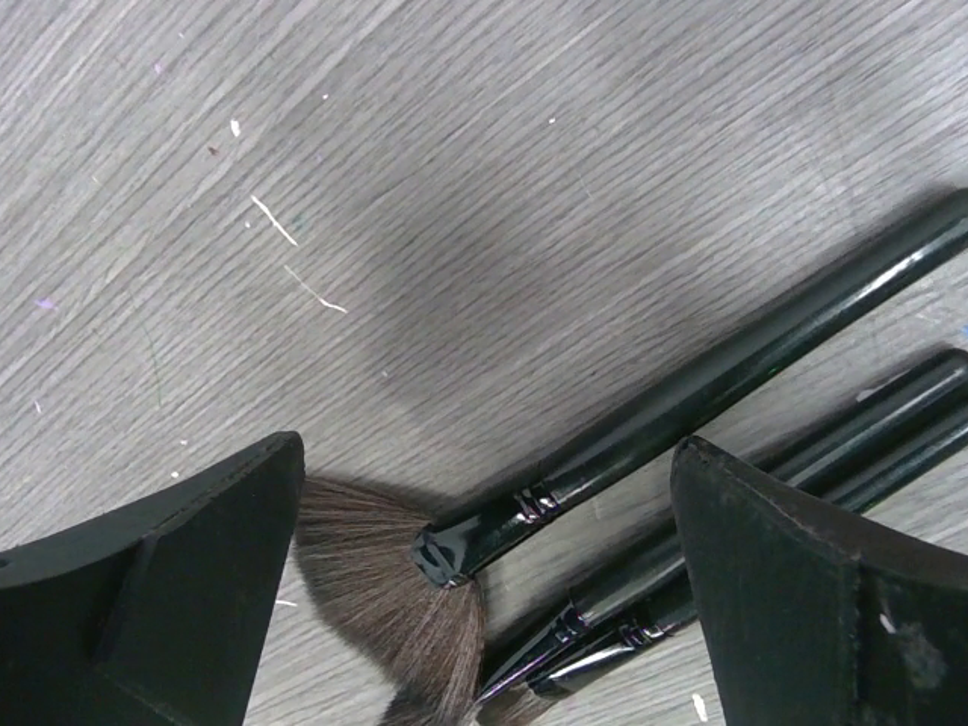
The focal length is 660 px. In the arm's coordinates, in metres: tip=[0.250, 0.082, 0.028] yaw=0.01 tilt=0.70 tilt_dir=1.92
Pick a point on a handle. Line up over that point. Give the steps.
Handle: at (853, 286)
Where the gripper would land: (503, 426)
Offset right in the image ≈ 0.075 m
Offset up in the image ≈ 0.038 m
Image right, in the arm's axes = (cos(yaw), sin(yaw)) = (cos(0.01), sin(0.01)) = (1.000, 0.010)
Image up, in the arm's axes = (-sin(yaw), cos(yaw)) = (-0.010, 1.000)
Move = offset right × image right + offset up × image up = 0.075 × (1.000, 0.010) + 0.038 × (-0.010, 1.000) = (0.075, 0.039) m
New position = tip + move = (0.250, 0.082) + (0.075, 0.039) = (0.325, 0.121) m
Length of the move = √(0.075² + 0.039²) = 0.085 m
Lined up before moving (within 0.02 m)? 0.085 ≥ 0.02, so no
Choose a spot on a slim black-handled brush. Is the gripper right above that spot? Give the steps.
Slim black-handled brush: at (808, 465)
Where the gripper would land: (503, 426)
Offset right in the image ≈ 0.071 m
Offset up in the image ≈ -0.002 m
Image right, in the arm's axes = (cos(yaw), sin(yaw)) = (cos(0.01), sin(0.01)) = (1.000, 0.010)
Image up, in the arm's axes = (-sin(yaw), cos(yaw)) = (-0.010, 1.000)
Move = offset right × image right + offset up × image up = 0.071 × (1.000, 0.010) + (-0.002) × (-0.010, 1.000) = (0.071, -0.001) m
New position = tip + move = (0.250, 0.082) + (0.071, -0.001) = (0.321, 0.081) m
Length of the move = √(0.071² + (-0.001)²) = 0.071 m
Lined up (within 0.02 m)? 0.071 ≥ 0.02, so no
